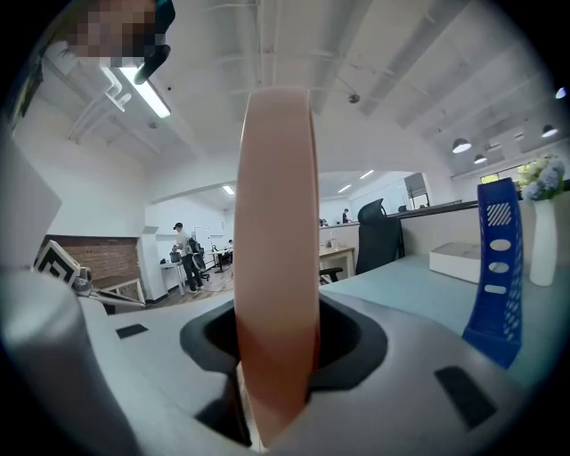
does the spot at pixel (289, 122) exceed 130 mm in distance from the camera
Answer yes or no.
No

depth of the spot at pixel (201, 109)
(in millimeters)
1774

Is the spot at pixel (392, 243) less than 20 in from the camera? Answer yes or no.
No

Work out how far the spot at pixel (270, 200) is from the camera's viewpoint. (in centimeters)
6.9

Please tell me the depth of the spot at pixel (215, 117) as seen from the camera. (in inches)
79.3

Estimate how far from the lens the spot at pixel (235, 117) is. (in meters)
2.125

